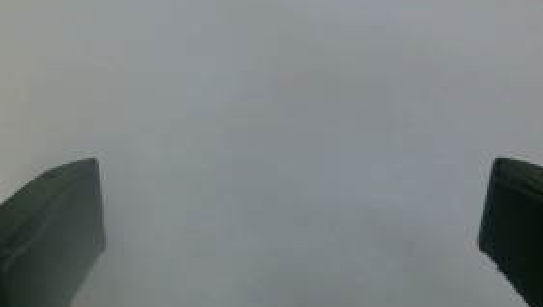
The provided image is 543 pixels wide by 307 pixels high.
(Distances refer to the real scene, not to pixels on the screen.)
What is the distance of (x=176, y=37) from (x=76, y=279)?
218 mm

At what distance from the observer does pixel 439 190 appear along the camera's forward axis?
191 mm

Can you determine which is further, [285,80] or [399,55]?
[399,55]

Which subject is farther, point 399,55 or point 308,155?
point 399,55

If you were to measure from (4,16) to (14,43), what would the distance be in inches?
1.62

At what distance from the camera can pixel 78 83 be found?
0.226 m

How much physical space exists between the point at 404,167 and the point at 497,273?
5.9 centimetres

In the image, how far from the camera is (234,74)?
24.5cm

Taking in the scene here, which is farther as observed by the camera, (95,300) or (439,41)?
(439,41)

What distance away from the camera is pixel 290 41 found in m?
0.277

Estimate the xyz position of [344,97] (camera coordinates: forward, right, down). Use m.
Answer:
(0.236, 0.041, -0.031)

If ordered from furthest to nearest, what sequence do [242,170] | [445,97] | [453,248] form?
1. [445,97]
2. [242,170]
3. [453,248]

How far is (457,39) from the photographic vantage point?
11.67 inches

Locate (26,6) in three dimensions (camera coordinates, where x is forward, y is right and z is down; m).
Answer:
(0.285, -0.173, -0.103)

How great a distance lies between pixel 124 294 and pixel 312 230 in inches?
2.89

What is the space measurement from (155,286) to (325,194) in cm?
7.9

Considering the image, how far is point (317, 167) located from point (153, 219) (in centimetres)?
7.7

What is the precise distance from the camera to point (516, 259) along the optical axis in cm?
8.4

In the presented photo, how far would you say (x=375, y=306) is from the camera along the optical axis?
0.485 ft

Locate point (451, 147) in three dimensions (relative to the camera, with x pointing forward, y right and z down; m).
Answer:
(0.213, 0.089, -0.003)

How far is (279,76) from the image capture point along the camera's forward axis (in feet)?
0.807

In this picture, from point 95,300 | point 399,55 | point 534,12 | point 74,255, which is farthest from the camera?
point 534,12

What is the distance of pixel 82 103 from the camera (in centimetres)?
21.4
